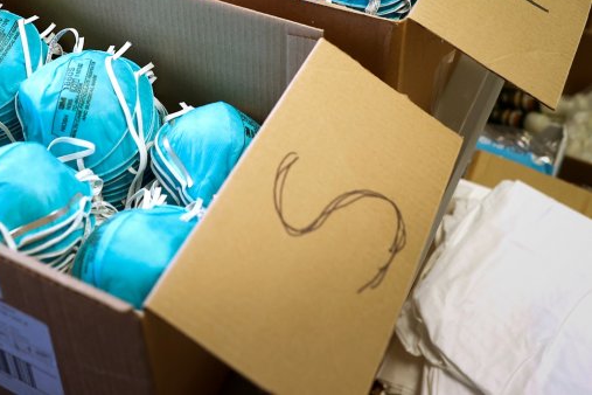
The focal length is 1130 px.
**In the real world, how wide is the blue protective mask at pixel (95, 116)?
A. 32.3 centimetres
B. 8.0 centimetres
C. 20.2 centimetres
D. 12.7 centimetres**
D

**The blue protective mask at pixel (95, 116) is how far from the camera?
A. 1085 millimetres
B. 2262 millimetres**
A

